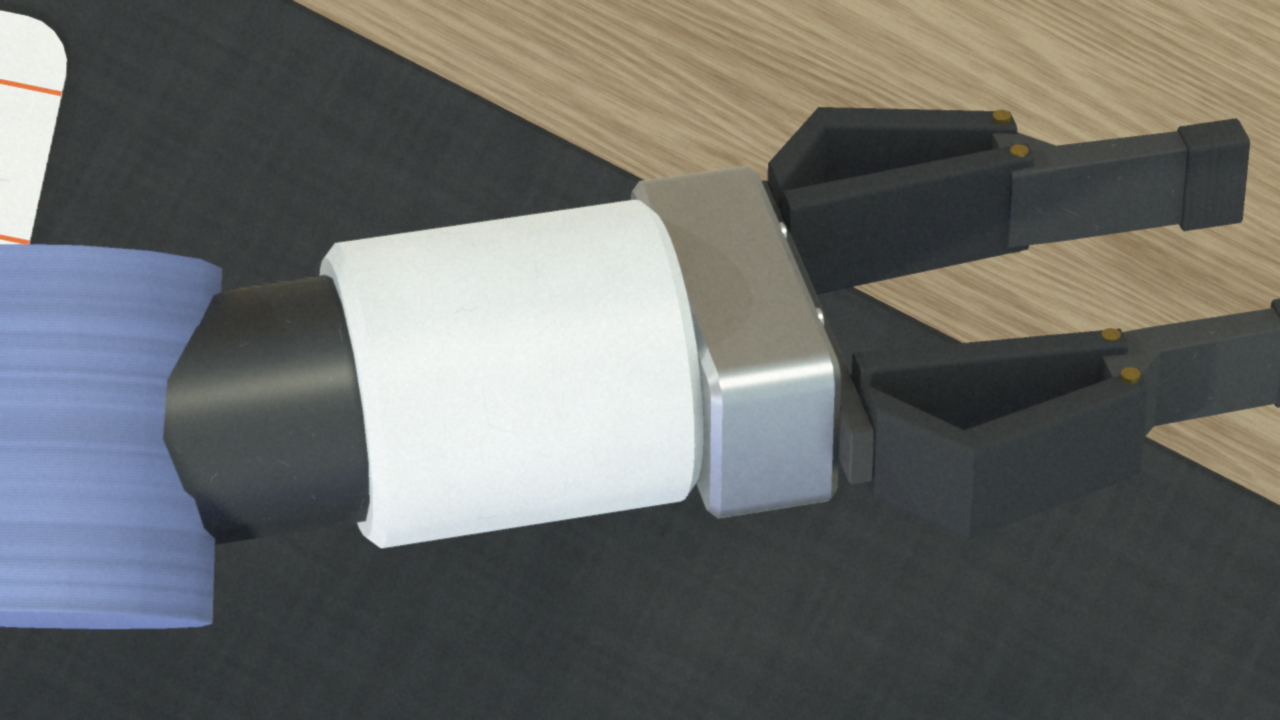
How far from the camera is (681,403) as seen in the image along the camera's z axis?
45.19 inches

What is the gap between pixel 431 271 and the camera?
114.7cm

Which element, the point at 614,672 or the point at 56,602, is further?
the point at 614,672

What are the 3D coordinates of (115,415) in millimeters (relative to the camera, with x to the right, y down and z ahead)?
(-119, 13, 1123)

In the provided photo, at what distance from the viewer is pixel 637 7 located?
222.7 cm

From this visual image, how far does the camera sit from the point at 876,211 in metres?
1.211

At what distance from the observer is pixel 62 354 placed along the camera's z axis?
1120 millimetres

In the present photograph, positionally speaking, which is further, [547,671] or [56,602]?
[547,671]

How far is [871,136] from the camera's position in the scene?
4.038 feet

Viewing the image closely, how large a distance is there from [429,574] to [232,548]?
0.056 m

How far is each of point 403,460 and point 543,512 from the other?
4.2cm

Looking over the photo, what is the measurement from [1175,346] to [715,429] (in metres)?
0.112

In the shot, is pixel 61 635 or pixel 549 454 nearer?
pixel 549 454

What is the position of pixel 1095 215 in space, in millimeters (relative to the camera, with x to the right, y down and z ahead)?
(114, -36, 1231)

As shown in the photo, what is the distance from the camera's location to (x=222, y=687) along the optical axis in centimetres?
138.3

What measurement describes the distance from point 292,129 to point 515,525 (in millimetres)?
263

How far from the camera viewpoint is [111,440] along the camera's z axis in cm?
112.2

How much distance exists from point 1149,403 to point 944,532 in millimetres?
230

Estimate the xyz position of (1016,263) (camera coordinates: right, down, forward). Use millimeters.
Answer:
(169, -43, 2220)

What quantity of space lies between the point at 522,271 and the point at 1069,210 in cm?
15.7

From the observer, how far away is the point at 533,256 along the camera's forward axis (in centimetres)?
115.1
